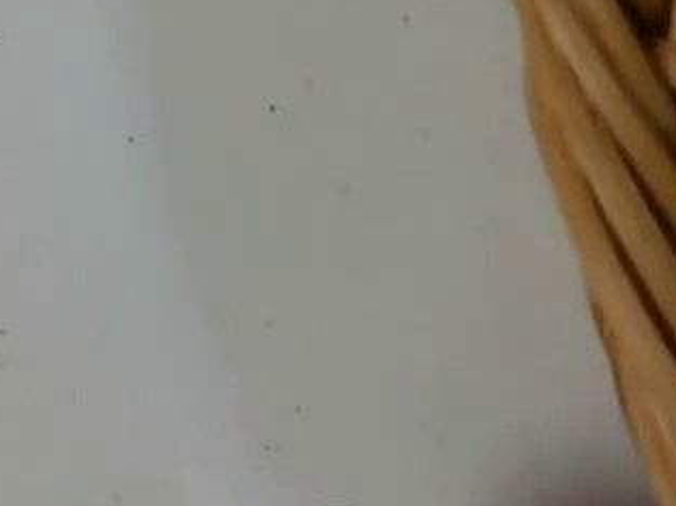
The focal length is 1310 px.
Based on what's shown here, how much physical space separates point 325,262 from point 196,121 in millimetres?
23

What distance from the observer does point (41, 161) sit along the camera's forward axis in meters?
0.16

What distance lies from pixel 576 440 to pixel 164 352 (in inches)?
2.03

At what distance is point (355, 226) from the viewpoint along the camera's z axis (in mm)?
162

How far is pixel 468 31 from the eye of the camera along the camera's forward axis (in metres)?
0.17

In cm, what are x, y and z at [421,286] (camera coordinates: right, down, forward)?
(1.0, 0.4, 16.2)

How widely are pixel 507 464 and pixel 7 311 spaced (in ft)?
0.20

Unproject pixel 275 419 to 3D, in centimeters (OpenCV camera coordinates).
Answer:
(-0.7, 2.0, 15.6)

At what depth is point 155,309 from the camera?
6.14 inches

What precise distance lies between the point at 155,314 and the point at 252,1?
1.61 inches

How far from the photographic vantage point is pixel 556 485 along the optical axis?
0.16 m

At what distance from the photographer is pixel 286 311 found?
0.16 meters

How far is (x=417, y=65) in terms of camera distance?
16.7 cm

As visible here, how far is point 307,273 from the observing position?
6.30 inches

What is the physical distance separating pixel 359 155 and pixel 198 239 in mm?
23

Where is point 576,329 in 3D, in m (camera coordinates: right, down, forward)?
(0.030, 0.010, 0.165)

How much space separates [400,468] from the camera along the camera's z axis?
15.8 cm
